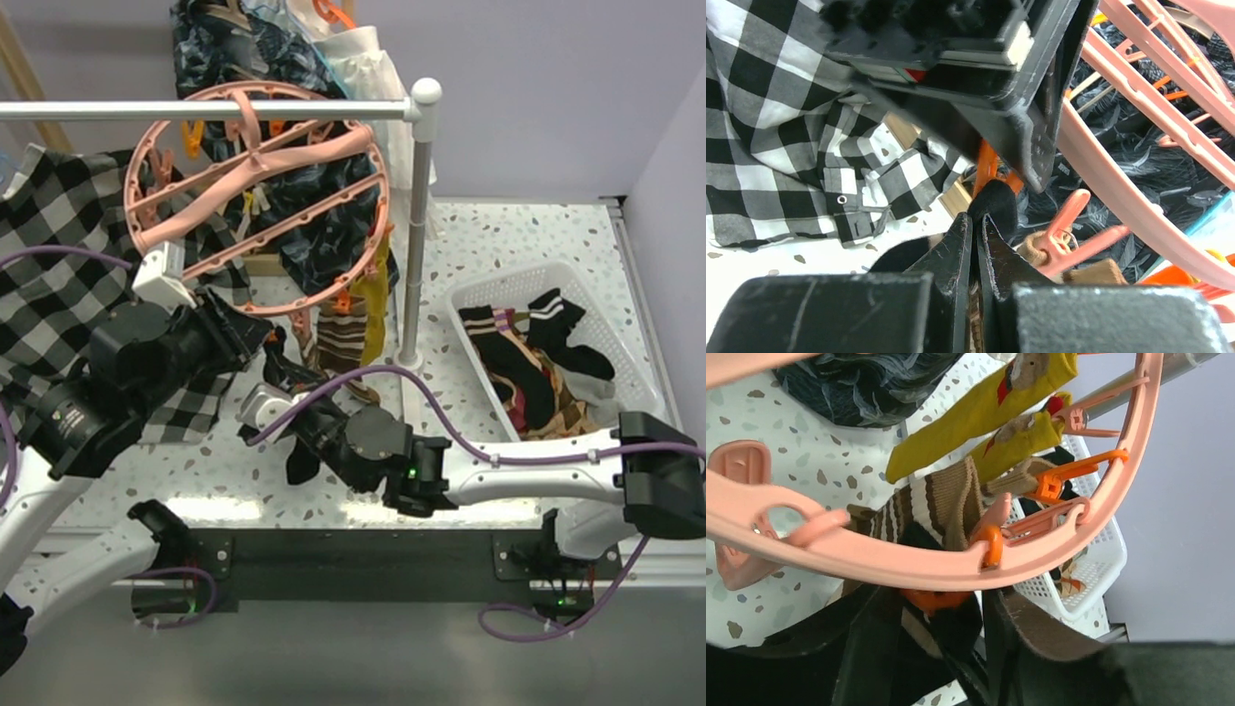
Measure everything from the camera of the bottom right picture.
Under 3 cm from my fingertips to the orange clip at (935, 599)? yes
